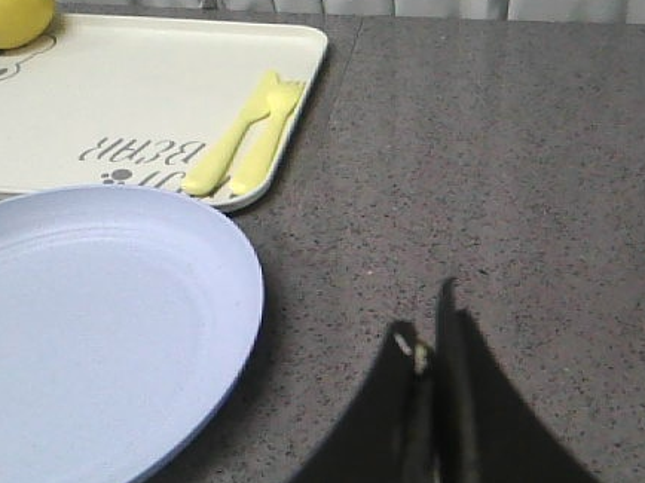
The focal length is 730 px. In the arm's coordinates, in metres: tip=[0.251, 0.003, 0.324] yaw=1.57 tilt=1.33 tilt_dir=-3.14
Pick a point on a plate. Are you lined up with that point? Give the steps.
Plate: pixel (104, 303)
Spot straight below the gripper: below the picture
Offset right in the picture ~ -0.186 m
Offset up in the picture ~ 0.221 m
Picture right, in the arm's axes = (cos(yaw), sin(yaw)) = (cos(1.57), sin(1.57)) = (0.001, 1.000)
Picture up, in the arm's axes = (-sin(yaw), cos(yaw)) = (-1.000, 0.001)
Move = offset right * picture right + offset up * picture up = -0.186 * (0.001, 1.000) + 0.221 * (-1.000, 0.001) = (-0.221, -0.186) m
Target = tip + move = (0.251, 0.003) + (-0.221, -0.186) = (0.030, -0.183) m
Distance to move = sqrt((-0.221)**2 + (-0.186)**2) = 0.289 m
Lined up (within 0.02 m)? 0.289 >= 0.02, so no
